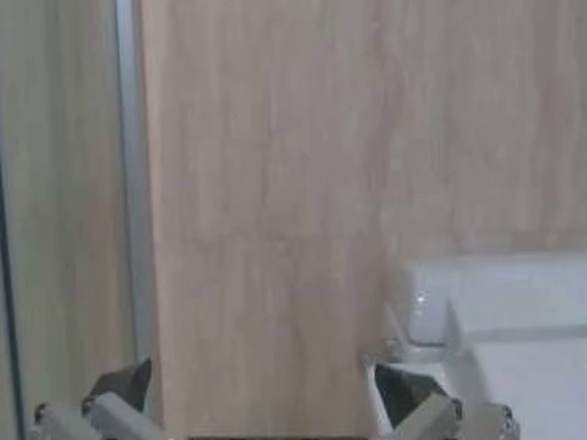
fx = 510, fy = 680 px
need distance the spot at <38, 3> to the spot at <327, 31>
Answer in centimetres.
My estimate is 42.0 centimetres.
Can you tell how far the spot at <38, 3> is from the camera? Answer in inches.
The camera is 27.4 inches from the spot at <38, 3>.
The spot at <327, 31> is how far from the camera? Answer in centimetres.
75.4 centimetres or so.
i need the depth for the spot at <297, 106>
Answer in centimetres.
Close to 76.5 centimetres.
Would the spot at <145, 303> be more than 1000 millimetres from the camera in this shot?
No
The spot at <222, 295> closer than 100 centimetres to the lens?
Yes
